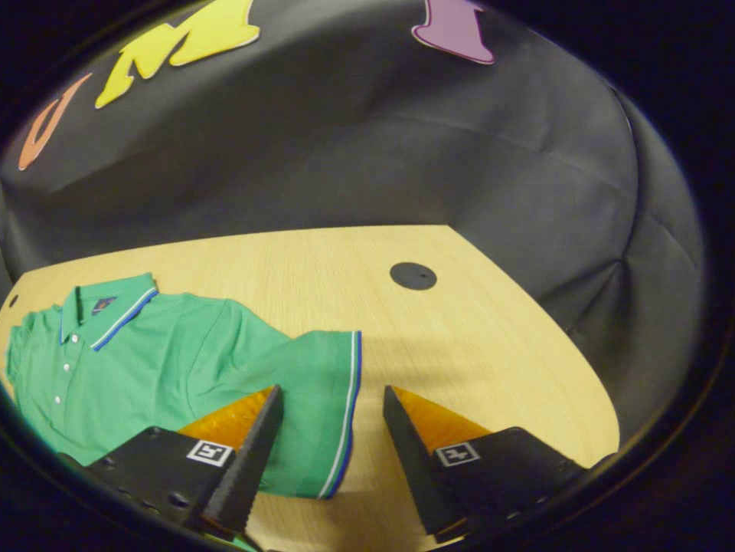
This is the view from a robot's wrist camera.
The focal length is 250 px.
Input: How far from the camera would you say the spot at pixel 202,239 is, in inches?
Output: ~12.7 in
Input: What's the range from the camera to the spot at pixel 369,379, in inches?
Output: ~6.3 in
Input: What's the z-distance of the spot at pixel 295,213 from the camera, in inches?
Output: ~13.2 in
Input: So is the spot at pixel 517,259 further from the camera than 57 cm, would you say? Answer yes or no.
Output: no
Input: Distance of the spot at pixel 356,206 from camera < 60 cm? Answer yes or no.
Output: yes
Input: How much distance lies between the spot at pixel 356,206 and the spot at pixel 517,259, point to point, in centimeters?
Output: ~32.0 cm
